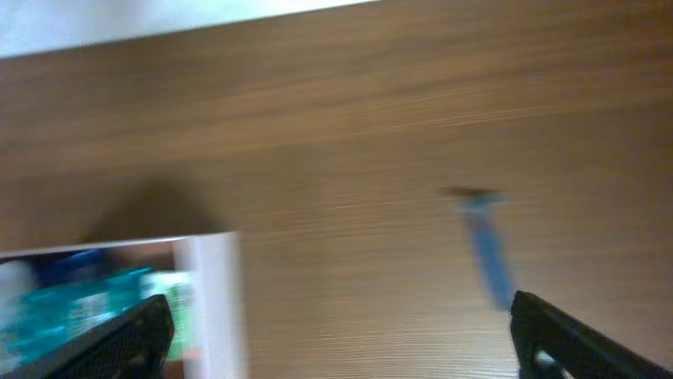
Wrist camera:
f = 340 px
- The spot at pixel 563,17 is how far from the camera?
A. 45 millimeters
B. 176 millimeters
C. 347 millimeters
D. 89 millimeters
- C. 347 millimeters
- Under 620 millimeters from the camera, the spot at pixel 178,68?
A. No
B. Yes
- B. Yes
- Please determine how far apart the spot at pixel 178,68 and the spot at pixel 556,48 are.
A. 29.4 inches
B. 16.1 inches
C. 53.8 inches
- B. 16.1 inches
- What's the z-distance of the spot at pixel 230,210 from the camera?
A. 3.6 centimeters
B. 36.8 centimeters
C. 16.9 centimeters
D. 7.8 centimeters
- B. 36.8 centimeters
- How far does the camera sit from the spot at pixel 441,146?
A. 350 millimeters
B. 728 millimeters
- A. 350 millimeters
